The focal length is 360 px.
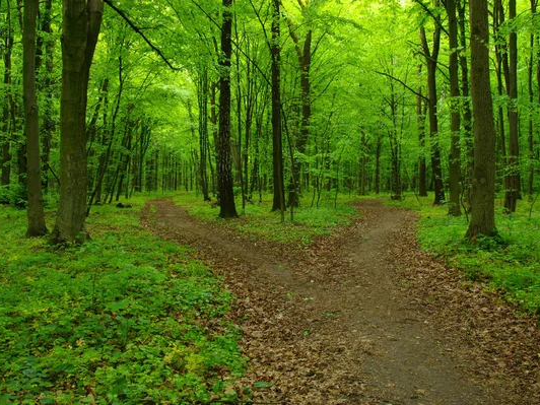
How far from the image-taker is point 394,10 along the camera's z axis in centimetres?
1607

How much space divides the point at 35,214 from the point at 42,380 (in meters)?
8.13

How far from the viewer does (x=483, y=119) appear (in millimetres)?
9976

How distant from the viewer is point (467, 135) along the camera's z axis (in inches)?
693

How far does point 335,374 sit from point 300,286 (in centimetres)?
380

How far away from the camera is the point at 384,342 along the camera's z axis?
5.67 metres

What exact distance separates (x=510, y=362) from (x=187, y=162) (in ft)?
192

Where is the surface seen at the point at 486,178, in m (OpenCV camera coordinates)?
(6.01, -0.67, 9.86)

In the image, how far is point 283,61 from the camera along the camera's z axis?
1871 centimetres

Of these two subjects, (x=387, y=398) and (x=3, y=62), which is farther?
(x=3, y=62)

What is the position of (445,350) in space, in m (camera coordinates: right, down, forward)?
(2.61, 2.21, 5.32)

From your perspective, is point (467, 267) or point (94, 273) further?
point (467, 267)

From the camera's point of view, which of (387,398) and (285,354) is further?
(285,354)

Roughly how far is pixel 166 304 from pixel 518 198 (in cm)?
2624

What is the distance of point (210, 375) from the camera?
15.0 ft

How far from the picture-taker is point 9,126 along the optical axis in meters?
22.8

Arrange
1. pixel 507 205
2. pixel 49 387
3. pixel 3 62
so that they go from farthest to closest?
pixel 3 62 → pixel 507 205 → pixel 49 387

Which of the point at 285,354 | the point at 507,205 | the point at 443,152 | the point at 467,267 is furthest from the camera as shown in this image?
the point at 443,152

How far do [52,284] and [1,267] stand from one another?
2041 millimetres

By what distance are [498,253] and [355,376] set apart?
20.6 feet

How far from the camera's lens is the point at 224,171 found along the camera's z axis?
1704 cm

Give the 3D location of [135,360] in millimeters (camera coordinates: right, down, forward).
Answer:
(-1638, 1930, 4429)

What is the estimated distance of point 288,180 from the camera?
66.7 ft
